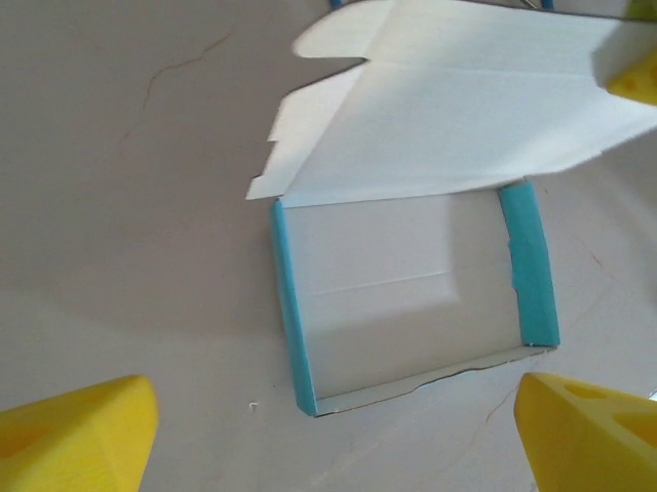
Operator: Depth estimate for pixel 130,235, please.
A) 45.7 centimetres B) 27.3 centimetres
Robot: B)
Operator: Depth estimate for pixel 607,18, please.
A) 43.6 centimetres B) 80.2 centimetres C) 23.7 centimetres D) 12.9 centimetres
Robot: D)
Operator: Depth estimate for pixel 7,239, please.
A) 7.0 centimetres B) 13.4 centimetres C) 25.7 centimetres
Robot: C)
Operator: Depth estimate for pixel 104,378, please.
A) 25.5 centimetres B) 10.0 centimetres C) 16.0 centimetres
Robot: A)
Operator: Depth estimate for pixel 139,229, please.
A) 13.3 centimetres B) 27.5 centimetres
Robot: B)
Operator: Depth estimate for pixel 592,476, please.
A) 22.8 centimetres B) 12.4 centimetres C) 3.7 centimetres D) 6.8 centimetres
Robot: D)
